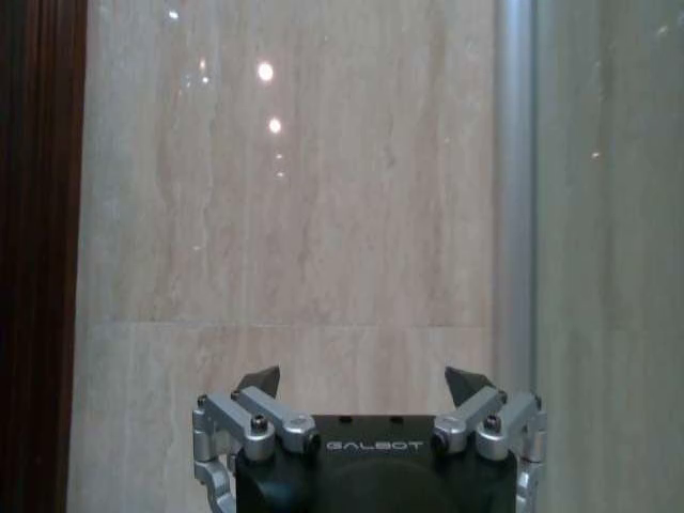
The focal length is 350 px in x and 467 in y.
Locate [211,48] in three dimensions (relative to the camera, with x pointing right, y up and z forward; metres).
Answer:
(-0.162, 0.188, 0.410)

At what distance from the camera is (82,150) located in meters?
0.38

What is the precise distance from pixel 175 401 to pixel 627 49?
2.327ft

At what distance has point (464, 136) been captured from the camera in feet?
1.50

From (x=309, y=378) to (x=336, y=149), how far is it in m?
0.21

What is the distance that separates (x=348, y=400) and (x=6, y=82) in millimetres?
454

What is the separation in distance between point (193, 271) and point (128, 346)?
93 millimetres

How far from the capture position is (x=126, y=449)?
37.7 centimetres

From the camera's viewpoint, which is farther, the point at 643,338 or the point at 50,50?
the point at 643,338

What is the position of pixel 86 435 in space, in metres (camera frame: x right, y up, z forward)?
(-0.284, -0.145, 0.371)

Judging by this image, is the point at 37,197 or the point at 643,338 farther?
the point at 643,338

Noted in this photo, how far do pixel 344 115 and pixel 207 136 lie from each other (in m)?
0.17

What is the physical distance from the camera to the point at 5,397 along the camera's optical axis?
345 mm

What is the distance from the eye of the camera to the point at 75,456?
368 mm

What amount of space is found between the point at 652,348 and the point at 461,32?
16.85 inches

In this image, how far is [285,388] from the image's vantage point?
0.41 meters

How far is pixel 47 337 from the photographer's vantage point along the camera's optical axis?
1.148 ft

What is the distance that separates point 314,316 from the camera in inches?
16.39

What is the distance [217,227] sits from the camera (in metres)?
0.40

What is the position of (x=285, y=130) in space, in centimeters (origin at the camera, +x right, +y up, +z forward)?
(-7.4, 11.7, 42.0)
